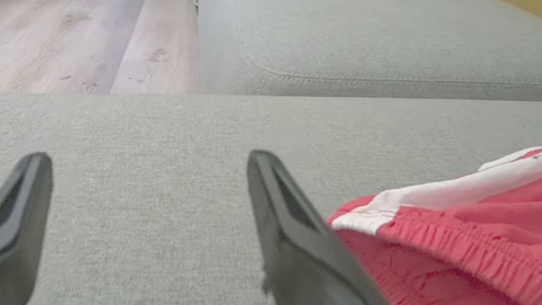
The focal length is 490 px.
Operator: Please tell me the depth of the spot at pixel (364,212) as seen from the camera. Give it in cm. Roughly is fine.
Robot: 24 cm.
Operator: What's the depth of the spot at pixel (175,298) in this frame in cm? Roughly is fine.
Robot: 23 cm.
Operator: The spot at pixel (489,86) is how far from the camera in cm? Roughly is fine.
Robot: 68 cm.
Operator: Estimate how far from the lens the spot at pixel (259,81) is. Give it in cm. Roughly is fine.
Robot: 65 cm.
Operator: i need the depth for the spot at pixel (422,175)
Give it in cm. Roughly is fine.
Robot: 35 cm.
